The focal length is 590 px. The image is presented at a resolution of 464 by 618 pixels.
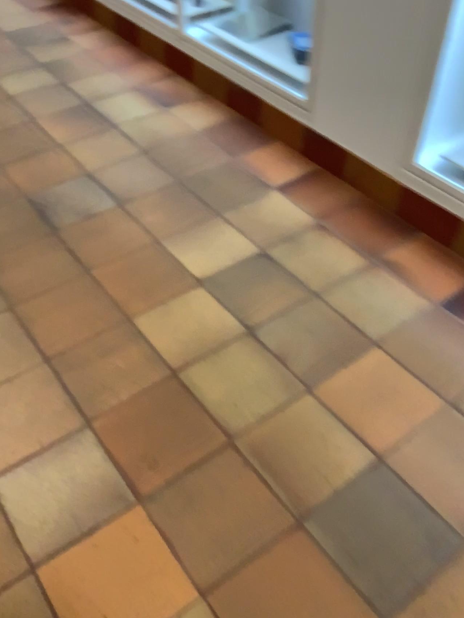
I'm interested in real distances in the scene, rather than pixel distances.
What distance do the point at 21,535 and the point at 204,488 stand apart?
403 millimetres

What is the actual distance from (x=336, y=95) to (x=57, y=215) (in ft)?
3.49

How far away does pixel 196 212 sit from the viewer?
6.70ft

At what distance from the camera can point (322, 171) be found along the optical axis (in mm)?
2224

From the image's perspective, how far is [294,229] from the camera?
1.99 m

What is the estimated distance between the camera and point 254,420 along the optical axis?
1.47m

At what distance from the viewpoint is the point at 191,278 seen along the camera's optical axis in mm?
1814

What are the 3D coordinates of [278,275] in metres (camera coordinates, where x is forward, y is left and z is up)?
(1.83, -0.14, 0.10)

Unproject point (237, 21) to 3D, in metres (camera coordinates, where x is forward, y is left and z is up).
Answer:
(2.85, -0.03, 1.42)

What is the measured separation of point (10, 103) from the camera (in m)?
2.61

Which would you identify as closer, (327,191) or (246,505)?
(246,505)

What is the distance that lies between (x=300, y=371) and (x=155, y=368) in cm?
39

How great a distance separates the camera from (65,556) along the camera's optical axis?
1.24 meters

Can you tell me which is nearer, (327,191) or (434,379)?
(434,379)

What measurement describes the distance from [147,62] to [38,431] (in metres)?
2.13

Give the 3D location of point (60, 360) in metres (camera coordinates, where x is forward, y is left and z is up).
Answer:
(1.59, 0.47, -0.14)

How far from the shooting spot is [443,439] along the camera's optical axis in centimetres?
143

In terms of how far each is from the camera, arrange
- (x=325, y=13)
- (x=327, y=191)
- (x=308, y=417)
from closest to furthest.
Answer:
(x=308, y=417), (x=325, y=13), (x=327, y=191)

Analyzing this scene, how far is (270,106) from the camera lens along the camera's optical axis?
235cm

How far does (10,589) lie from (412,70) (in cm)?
170

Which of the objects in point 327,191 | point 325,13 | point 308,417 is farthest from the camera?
point 327,191

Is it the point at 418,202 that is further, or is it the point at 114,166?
the point at 114,166

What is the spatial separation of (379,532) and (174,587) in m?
0.45
